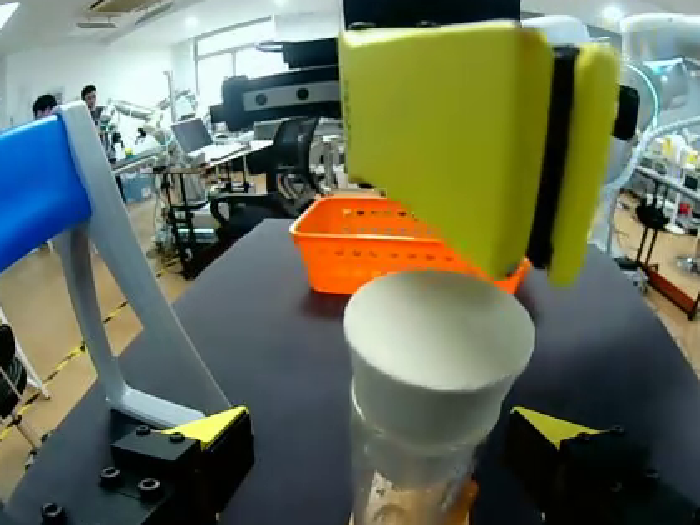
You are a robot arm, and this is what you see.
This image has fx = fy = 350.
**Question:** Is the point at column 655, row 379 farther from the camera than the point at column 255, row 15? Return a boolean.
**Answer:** False

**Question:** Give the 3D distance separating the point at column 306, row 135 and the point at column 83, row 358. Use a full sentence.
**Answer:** Going straight from the point at column 306, row 135 to the point at column 83, row 358 covers 5.4 ft.

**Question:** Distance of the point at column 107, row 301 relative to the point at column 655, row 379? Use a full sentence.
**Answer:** Taking depth into account, the point at column 655, row 379 and the point at column 107, row 301 are 8.4 ft apart.

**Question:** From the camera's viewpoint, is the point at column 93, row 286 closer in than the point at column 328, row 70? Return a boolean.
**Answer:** False

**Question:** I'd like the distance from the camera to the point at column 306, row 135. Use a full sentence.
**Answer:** The depth of the point at column 306, row 135 is 5.2 ft.

